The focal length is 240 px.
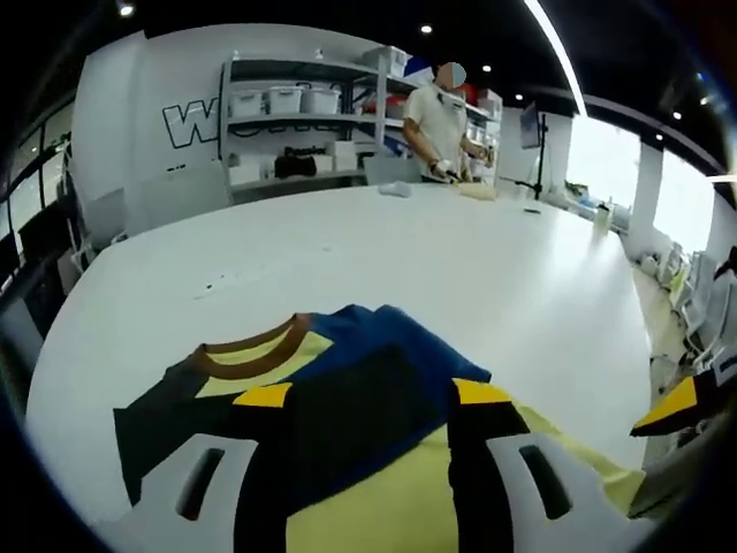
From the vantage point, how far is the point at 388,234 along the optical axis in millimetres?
347

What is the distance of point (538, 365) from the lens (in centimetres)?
14.8

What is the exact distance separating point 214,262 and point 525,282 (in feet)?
1.358

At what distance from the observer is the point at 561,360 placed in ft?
0.482

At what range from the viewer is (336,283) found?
25.0 cm

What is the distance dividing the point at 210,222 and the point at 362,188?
39.2cm

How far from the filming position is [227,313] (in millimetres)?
214

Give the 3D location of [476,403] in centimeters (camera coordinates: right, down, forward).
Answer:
(4.0, 5.0, 8.0)

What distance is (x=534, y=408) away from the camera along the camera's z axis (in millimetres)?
120

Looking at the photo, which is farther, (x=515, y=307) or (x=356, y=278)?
(x=356, y=278)

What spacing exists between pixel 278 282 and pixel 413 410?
0.646ft

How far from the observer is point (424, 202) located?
1.565 ft

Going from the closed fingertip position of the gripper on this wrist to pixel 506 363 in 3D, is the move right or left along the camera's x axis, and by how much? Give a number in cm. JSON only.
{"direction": "right", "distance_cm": 10.1}

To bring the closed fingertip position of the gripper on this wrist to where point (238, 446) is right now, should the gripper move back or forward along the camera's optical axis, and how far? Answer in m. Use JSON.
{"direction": "back", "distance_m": 0.073}

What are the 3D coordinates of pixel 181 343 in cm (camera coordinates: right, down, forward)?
(-18.6, 6.5, 17.5)

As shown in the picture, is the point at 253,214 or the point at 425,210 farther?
the point at 253,214

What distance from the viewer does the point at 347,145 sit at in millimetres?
1071

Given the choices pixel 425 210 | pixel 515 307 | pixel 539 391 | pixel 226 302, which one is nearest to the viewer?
pixel 539 391

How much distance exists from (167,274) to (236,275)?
0.524 ft

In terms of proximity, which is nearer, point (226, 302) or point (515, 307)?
point (515, 307)

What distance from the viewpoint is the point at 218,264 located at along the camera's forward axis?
0.302 m

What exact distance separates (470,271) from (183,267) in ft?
1.352

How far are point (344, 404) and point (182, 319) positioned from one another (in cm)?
20.8

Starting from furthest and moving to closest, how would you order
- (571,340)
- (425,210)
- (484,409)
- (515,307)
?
(425,210) > (515,307) > (571,340) > (484,409)

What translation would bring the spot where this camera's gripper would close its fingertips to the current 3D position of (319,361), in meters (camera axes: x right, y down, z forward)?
(-0.034, 0.006, 0.030)

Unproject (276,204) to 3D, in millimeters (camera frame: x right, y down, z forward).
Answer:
(-231, -171, 533)

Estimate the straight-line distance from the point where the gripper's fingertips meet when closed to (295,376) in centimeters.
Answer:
5.4
